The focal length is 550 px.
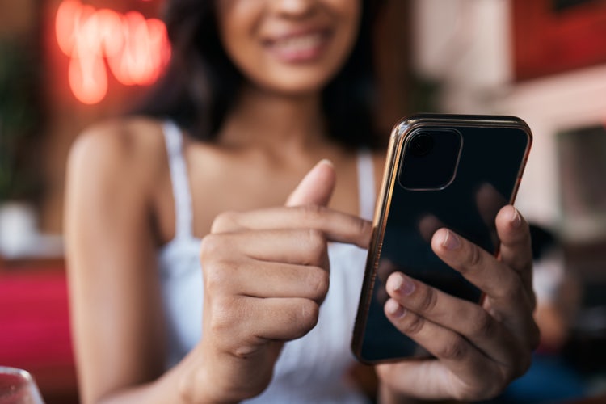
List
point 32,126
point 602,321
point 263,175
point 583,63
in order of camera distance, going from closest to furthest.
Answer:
point 263,175
point 602,321
point 583,63
point 32,126

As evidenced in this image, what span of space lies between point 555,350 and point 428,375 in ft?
3.45

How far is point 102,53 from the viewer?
3.06 meters

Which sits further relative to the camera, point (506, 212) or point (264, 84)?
point (264, 84)

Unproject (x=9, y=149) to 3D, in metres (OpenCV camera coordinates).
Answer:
(-1.55, -0.27, 2.92)

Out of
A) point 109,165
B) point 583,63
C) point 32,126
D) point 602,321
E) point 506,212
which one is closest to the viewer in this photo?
point 506,212

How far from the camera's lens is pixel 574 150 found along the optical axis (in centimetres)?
251

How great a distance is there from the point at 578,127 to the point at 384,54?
4.53 feet

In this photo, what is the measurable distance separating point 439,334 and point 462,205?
95mm

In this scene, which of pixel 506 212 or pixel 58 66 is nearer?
pixel 506 212

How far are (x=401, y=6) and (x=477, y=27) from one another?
0.59 metres

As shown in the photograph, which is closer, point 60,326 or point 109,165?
point 109,165

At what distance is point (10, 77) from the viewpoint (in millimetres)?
2824

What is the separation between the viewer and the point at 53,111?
3135 mm

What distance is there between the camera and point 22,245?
282 cm

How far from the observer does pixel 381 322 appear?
1.42 feet

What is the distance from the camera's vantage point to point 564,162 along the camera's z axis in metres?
2.54

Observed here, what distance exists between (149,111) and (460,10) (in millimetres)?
2882

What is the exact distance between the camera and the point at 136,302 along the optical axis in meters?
0.64

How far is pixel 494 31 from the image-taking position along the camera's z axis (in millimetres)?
2955

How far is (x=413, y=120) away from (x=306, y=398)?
0.54 m

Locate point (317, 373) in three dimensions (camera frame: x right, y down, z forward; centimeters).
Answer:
(2, 24, 77)

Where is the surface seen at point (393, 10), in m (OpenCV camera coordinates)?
(0.57, -1.20, 3.47)
